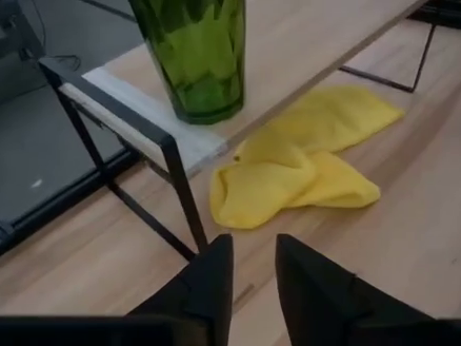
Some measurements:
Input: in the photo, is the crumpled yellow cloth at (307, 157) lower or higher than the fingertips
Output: higher
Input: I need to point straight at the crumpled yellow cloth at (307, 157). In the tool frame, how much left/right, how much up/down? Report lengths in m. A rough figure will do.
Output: 0.08m to the right, 0.03m down
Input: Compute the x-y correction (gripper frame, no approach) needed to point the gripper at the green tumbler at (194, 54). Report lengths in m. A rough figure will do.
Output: 0.03m to the left, 0.07m up
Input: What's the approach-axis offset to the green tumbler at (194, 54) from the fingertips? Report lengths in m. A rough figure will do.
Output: 0.15m
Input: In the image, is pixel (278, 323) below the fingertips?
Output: yes
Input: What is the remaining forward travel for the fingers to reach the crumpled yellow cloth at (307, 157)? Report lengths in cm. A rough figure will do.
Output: 26cm
